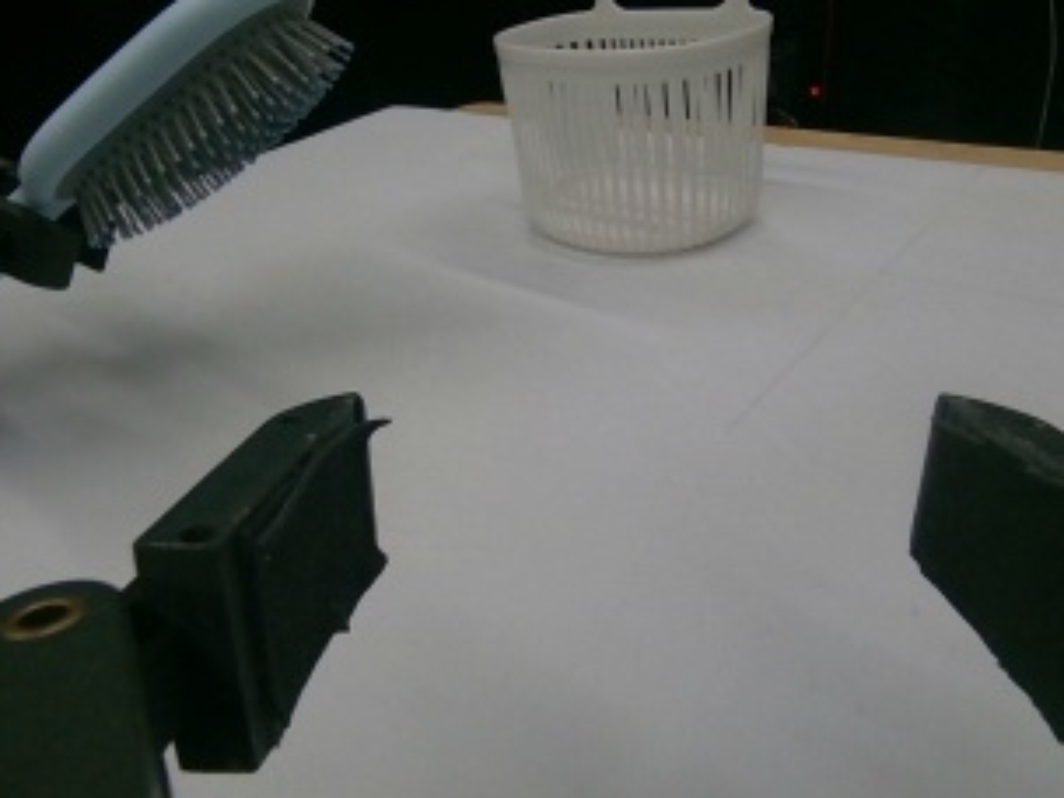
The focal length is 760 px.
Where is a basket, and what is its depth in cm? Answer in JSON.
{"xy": [631, 85], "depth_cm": 31.5}
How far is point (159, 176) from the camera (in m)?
0.250
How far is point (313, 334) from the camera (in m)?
0.338
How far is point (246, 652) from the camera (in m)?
0.071
